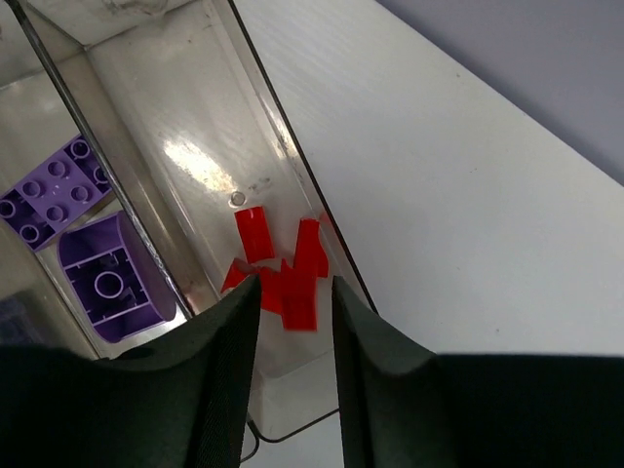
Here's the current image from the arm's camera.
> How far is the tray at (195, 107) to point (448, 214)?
16.4 cm
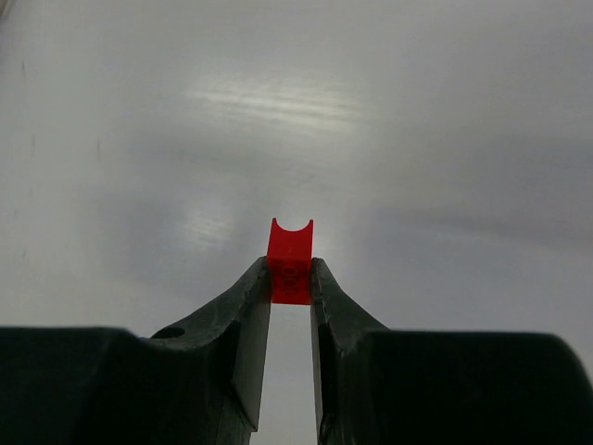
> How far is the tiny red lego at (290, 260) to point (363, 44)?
15.3 cm
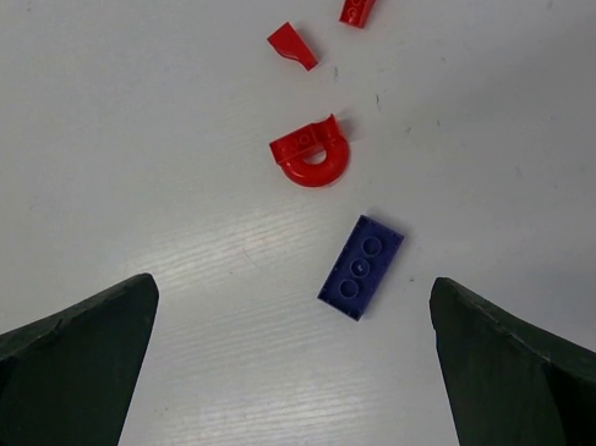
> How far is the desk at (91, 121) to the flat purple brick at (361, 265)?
24.7 cm
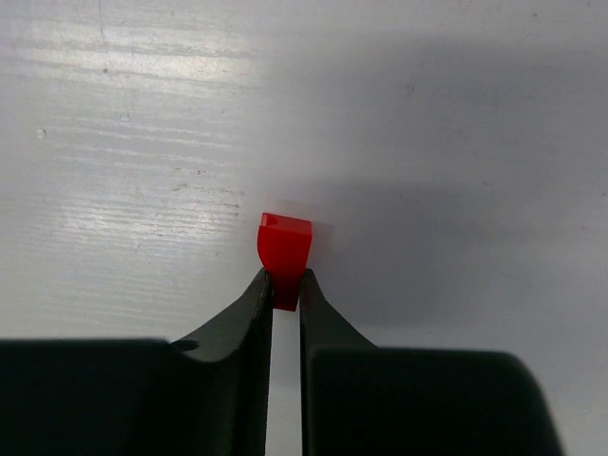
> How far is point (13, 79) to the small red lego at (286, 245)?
10.6 cm
